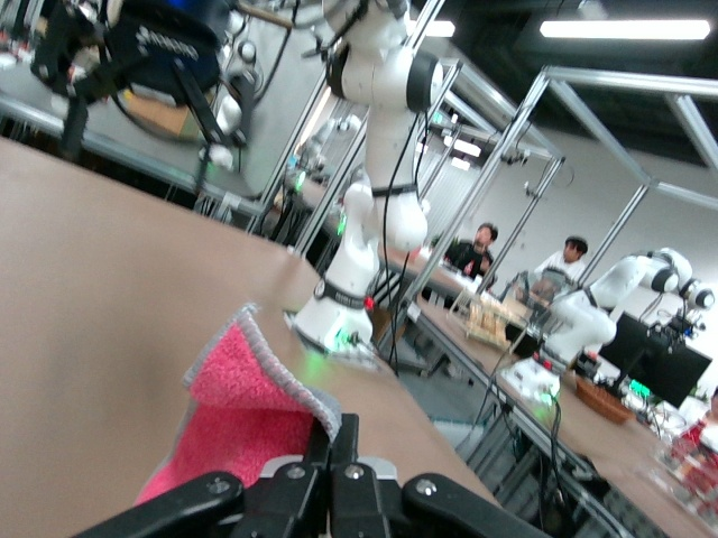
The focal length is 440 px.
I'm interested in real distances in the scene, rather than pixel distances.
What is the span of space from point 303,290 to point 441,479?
1310 millimetres

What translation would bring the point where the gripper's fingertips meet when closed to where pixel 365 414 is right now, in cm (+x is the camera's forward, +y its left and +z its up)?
(72.8, -1.6, -22.6)

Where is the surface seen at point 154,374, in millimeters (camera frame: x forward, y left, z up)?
(665, 320, -156)

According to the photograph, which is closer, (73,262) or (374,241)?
(73,262)

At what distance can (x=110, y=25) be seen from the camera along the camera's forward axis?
1.320 ft

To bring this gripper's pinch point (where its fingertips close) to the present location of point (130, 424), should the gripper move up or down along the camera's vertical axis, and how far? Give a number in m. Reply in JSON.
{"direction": "down", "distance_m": 0.132}

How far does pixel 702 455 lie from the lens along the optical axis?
55.25 inches

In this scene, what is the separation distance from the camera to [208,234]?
4.709 feet

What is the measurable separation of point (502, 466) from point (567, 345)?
550 mm

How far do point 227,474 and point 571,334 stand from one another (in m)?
1.734

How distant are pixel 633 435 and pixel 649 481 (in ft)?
1.699

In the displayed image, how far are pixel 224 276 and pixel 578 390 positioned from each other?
1.809m

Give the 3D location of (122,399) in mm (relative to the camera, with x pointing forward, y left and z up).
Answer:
(587, 326, -171)

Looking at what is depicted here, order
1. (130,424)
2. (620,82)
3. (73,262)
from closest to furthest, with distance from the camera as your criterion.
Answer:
(130,424) → (73,262) → (620,82)

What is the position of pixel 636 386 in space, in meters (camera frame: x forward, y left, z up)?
(2.598, -1.653, -0.678)

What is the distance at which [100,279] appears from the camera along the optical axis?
0.834 metres

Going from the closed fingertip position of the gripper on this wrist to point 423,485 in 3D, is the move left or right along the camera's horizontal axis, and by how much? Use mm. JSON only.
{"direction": "right", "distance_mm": 26}

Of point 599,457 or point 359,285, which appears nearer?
point 359,285

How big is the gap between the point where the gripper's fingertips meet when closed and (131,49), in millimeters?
420

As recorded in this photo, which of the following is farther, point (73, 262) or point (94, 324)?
point (73, 262)

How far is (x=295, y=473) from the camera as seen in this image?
117mm

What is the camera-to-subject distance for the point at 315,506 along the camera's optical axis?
0.121m

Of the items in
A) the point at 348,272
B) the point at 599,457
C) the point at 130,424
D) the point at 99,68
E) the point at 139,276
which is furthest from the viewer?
the point at 599,457

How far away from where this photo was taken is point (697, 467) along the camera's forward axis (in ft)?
4.690

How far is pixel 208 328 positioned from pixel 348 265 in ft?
1.170

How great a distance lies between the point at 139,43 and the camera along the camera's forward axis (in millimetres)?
404

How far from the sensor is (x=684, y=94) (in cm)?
140.8
